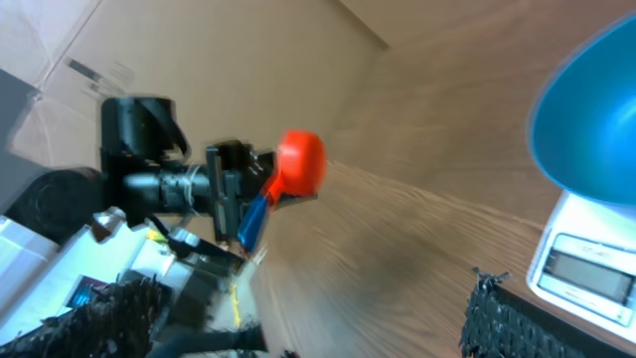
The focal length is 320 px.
Operator: In a list sorted by increasing x-coordinate, would an object exactly at the image centre come before or after the white scale @ (581,273)?
(a) after
(b) before
Robot: (b) before
Operator: From which side should air be blown at the white scale @ (581,273) to move it away from the photo's middle, right or left?
(a) right
(b) left
Robot: (b) left
Operator: If a printed copy of the photo were rotated by 180 degrees once, where would the blue bowl @ (581,140) be, left or right?
(a) right
(b) left
Robot: (b) left
